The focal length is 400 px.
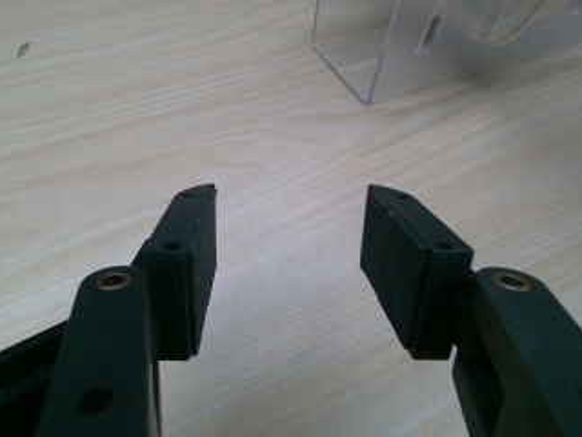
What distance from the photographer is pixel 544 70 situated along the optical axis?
0.878 ft

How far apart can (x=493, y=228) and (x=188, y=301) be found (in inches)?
6.27

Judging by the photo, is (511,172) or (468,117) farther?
(468,117)

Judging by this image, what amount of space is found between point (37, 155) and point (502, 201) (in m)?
0.23

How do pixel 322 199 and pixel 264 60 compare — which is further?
pixel 264 60

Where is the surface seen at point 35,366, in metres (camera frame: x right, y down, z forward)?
(-0.043, 0.025, 0.064)

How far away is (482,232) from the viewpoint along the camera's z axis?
187mm

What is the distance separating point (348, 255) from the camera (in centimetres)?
17.3

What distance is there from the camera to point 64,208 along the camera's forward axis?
172 millimetres

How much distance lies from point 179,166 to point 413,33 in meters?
0.13

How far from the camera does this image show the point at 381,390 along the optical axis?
0.14 meters

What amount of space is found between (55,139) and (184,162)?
70mm

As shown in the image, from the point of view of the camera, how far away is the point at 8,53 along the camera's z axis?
0.760 ft

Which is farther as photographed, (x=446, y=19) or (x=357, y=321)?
(x=446, y=19)

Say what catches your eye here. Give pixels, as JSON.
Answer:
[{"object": "clear plastic stand", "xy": [388, 55]}]

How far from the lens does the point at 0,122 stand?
0.20 meters

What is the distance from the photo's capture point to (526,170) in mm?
213

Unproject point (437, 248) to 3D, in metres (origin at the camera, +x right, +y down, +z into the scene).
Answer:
(0.029, 0.006, 0.081)
